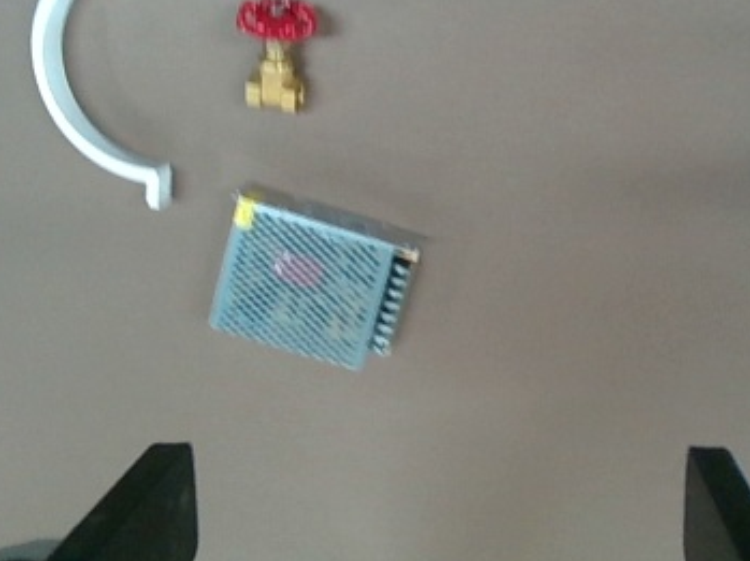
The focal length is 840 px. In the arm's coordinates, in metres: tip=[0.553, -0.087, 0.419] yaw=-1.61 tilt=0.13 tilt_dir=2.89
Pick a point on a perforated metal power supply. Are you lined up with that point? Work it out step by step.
Perforated metal power supply: pixel (316, 276)
Where the gripper would land: (494, 133)
Error right in the image ≈ -0.124 m
Error up in the image ≈ -0.093 m
Image right, in the arm's axes = (cos(yaw), sin(yaw)) = (cos(-1.61), sin(-1.61)) = (-0.039, -0.999)
Image up, in the arm's axes = (-sin(yaw), cos(yaw)) = (0.999, -0.039)
Move = error right × image right + error up × image up = -0.124 × (-0.039, -0.999) + (-0.093) × (0.999, -0.039) = (-0.088, 0.128) m
Goal = tip + move = (0.553, -0.087) + (-0.088, 0.128) = (0.465, 0.041) m
Length of the move = √((-0.088)² + 0.128²) = 0.155 m
Lined up (within 0.02 m)? 0.155 ≥ 0.02, so no
